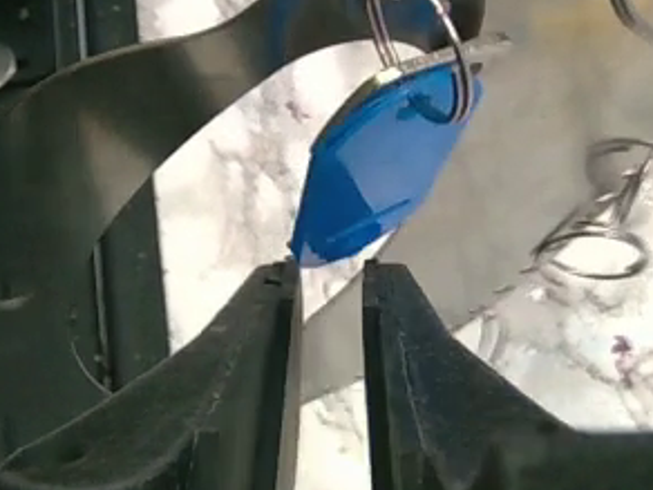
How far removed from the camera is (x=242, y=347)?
10.3 centimetres

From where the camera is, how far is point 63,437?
0.081 meters

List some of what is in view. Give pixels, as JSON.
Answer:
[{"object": "flat perforated metal strip", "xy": [542, 52]}, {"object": "blue key", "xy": [374, 173]}]

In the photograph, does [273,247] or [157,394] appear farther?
[273,247]

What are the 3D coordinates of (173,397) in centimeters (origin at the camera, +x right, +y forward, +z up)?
(-1.5, 9.0, -1.5)

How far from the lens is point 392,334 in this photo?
0.106m

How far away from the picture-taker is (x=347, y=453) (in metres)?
0.399

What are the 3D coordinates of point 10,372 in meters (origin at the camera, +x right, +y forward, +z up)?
(-0.144, 0.411, -0.057)

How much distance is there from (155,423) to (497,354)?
13.63 inches

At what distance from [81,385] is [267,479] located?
0.331m

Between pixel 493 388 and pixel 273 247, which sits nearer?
pixel 493 388

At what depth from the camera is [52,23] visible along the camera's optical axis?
466 millimetres

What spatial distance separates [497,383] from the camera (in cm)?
9.1

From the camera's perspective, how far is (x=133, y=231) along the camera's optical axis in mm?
438

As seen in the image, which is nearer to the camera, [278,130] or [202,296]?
[202,296]

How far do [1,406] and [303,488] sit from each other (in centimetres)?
14.1

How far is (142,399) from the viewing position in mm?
90

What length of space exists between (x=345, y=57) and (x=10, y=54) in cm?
17.6
